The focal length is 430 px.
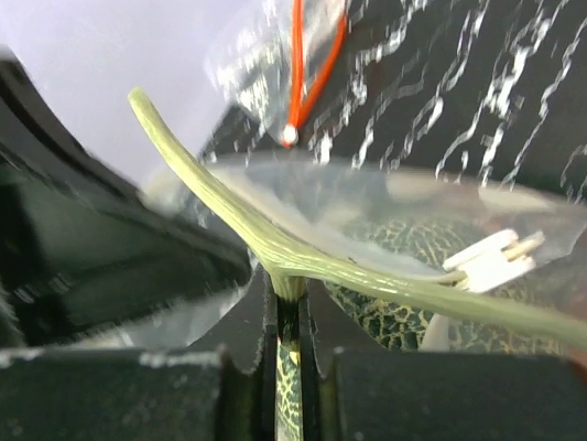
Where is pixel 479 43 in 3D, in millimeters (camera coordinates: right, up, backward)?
(175, 166, -401)

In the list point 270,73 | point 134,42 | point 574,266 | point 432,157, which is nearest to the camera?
point 574,266

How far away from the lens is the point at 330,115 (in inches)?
19.55

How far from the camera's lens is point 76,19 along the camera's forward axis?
536mm

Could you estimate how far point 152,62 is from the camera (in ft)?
1.98

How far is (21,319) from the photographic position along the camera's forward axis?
0.14 metres

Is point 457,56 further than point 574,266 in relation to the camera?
Yes

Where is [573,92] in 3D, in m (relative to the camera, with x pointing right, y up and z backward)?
(0.215, 0.098, -0.327)

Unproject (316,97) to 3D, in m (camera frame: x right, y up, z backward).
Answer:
(0.028, 0.150, -0.525)

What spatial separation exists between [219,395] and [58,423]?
0.02 metres

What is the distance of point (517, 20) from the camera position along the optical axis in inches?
15.14

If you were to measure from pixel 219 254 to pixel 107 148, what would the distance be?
1.707 ft

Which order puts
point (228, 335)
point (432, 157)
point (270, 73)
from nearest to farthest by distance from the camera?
point (228, 335) → point (432, 157) → point (270, 73)

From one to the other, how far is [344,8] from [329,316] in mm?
532

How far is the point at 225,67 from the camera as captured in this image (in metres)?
0.61

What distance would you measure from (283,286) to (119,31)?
1.864ft

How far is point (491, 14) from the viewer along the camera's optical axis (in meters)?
0.41

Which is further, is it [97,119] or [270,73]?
[97,119]

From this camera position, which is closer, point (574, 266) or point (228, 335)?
point (228, 335)

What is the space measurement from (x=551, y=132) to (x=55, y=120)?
13.05 inches

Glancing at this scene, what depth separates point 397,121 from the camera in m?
0.43

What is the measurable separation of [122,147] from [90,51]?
0.13m

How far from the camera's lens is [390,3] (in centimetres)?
50.7
